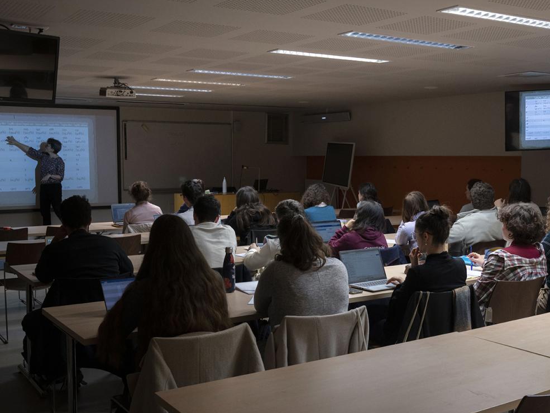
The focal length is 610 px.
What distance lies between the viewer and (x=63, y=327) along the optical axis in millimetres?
2988

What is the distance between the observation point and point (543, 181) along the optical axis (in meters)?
8.18

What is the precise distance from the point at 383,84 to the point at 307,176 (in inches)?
220

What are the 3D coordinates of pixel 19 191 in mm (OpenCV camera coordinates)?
(-4319, -255, 10436)

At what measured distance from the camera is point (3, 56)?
4236mm

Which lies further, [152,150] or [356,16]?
[152,150]

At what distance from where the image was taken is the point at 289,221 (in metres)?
3.13

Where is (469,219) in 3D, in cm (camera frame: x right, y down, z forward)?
(175, 12, 545)

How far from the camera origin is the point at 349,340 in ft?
9.25

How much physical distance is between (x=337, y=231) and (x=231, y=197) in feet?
18.8

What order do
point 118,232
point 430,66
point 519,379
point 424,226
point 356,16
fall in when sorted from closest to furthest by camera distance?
1. point 519,379
2. point 424,226
3. point 356,16
4. point 430,66
5. point 118,232

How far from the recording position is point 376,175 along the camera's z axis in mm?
11156

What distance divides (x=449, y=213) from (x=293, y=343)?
1522 millimetres

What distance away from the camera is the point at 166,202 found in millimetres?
11863

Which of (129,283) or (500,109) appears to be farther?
(500,109)

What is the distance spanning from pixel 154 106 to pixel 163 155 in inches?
37.8

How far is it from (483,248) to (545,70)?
2378 mm

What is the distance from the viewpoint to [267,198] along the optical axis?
1159 cm

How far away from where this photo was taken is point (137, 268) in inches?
176

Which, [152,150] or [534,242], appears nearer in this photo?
[534,242]

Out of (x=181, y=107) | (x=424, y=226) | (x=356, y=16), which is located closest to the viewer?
(x=424, y=226)

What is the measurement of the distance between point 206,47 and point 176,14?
1.18 metres

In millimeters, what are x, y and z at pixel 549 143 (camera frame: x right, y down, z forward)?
(3376, -769, 7418)
